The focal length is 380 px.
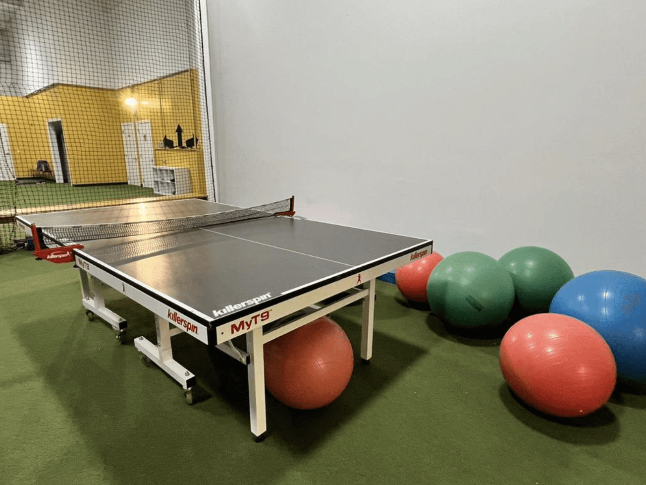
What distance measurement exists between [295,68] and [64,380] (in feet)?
13.0

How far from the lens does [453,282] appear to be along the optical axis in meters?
2.74

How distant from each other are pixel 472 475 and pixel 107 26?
12.2m

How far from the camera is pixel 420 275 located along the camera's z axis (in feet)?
10.5

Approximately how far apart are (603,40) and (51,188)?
12.1 m

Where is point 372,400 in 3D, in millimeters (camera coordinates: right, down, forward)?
(280, 894, 2139)

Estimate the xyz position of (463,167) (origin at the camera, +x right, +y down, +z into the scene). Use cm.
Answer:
(131, -70, 351)

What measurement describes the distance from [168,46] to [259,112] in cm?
320

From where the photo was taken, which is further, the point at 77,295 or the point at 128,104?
the point at 128,104

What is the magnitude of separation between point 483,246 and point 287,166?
265cm

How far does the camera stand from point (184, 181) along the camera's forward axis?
25.2 ft

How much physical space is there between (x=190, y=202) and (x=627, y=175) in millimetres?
4034

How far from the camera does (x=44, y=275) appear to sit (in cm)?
409

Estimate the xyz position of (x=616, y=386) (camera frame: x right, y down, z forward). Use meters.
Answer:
(1.77, 0.86, 2.28)

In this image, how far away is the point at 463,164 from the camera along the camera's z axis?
138 inches

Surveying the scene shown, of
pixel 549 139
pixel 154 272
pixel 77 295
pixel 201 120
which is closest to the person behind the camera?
pixel 154 272

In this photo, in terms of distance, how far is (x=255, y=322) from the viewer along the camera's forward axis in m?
1.46

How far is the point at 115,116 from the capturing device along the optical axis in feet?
34.6

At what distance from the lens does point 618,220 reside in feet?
9.30

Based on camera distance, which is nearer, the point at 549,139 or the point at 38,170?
the point at 549,139

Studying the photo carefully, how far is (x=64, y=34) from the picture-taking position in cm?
973

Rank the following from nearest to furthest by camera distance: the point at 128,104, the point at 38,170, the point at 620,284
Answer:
the point at 620,284
the point at 128,104
the point at 38,170

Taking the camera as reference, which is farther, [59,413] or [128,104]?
[128,104]
